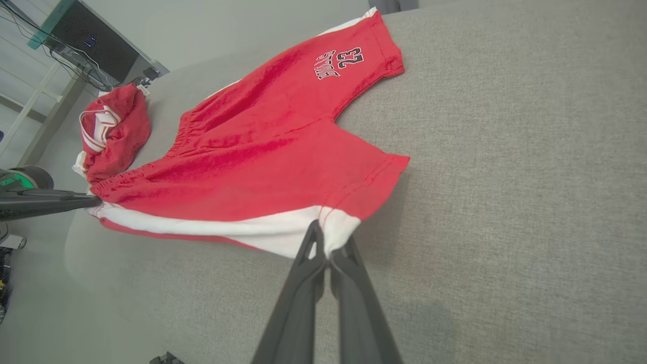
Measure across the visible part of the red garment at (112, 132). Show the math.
Actual span ≈ 12.6 cm
Edge pixels: (83, 147), (148, 115)
Span in the image = √((148 − 83)² + (147 − 115)²) = 72 px
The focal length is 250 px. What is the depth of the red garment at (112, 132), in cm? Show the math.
Depth = focal length × actual span ÷ span in the image = 250 × 12.6 ÷ 72 = 43.8 cm
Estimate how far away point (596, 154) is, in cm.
16.7
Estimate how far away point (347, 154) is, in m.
0.230
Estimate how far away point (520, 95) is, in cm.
20.5
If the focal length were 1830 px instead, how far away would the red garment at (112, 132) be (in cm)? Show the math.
Depth = focal length × actual span ÷ span in the image = 1830 × 12.6 ÷ 72 = 320.2 cm
